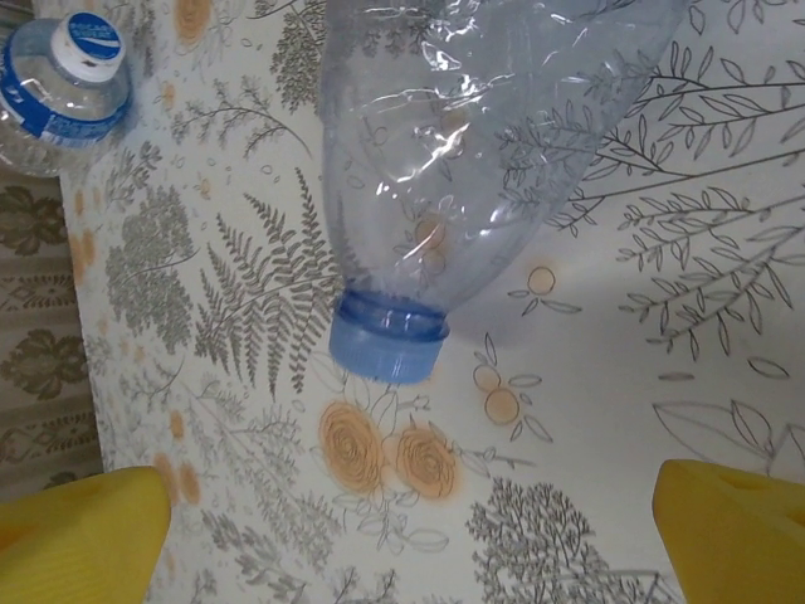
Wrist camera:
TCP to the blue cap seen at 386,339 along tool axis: 41 millimetres
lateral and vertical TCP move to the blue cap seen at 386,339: left by 6 millimetres / up by 10 millimetres
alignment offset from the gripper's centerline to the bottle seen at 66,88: left by 196 millimetres / up by 65 millimetres
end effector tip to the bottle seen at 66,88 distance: 315 millimetres
